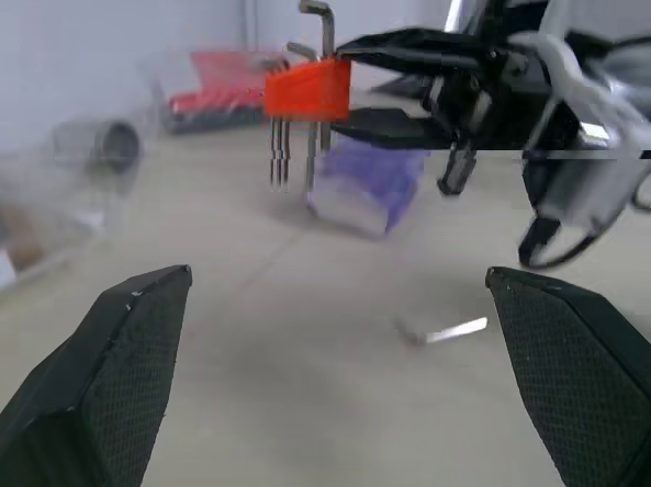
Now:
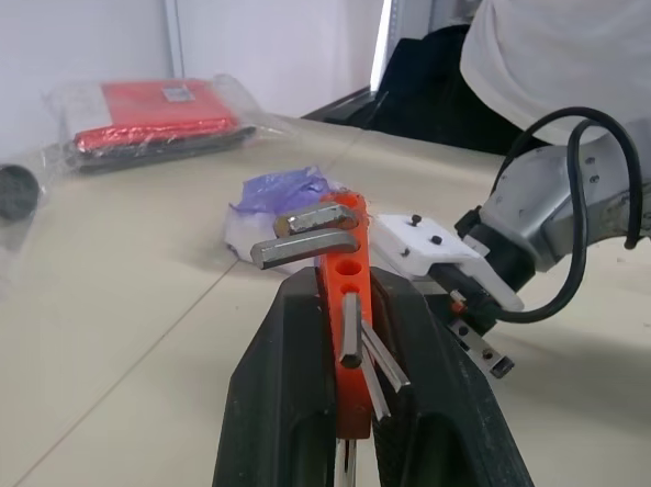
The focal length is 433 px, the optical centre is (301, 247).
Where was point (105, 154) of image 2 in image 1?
[195, 117]
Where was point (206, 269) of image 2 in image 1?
[288, 225]
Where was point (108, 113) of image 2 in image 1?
[197, 78]
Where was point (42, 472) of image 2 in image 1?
hidden
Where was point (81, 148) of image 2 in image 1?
[175, 110]
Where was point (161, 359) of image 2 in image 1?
[252, 295]
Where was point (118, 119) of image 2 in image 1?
[207, 83]
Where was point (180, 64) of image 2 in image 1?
[256, 33]
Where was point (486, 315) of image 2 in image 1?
moved
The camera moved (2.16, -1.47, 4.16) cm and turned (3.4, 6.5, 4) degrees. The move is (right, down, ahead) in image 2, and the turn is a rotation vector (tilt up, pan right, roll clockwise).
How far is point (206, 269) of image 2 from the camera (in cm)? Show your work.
Match in image 1: (288, 225)
Lens distortion: small
Corrected for the turn = (288, 225) rotated by (-3.4, -6.5, -4) degrees = (238, 253)
Shift in x = 238 - 206 = 32 px
Pixels from centre = 238 - 301 = -63 px
Depth = (focal length × move right - pixels from centre × move ahead) / shift = (433 × 2.16 - (-63) × 4.16) / 32 = (935.28 - (-262.08)) / 32 = 1197.36 / 32 = 37.4 cm
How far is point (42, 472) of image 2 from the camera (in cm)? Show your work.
Match in image 1: hidden, so can't triangulate
Depth by eye ≈ 23.0 cm
